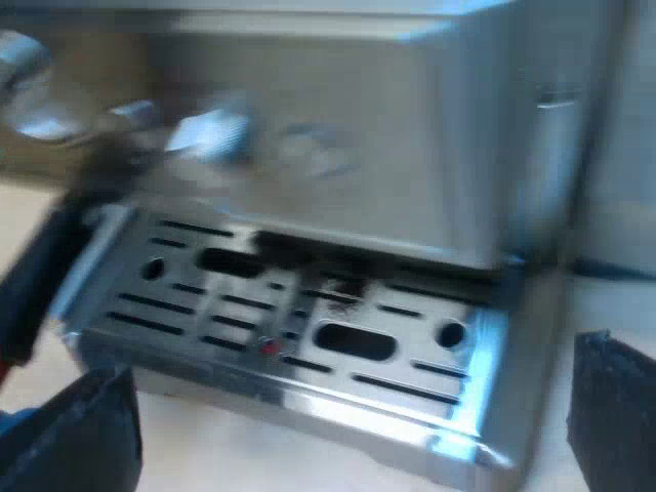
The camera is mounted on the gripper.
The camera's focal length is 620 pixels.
Between the spot at pixel (151, 229) and the spot at pixel (339, 133), the one lying at greater depth is the spot at pixel (151, 229).
Relative to the camera, the spot at pixel (146, 328) sits at a depth of 43.3 cm.
As the crow flies, the spot at pixel (151, 229) to the spot at pixel (131, 347) is 9.9 cm.
